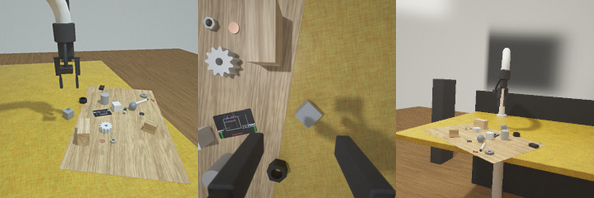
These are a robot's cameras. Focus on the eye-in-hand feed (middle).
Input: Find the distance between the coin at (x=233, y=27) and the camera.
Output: 8.5 inches
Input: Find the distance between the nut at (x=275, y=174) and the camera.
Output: 10.4 inches
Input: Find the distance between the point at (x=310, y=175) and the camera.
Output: 10.7 inches
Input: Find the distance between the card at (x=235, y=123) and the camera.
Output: 10.0 inches
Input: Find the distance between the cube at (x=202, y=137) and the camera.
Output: 9.3 inches
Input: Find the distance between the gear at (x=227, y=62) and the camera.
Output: 8.2 inches
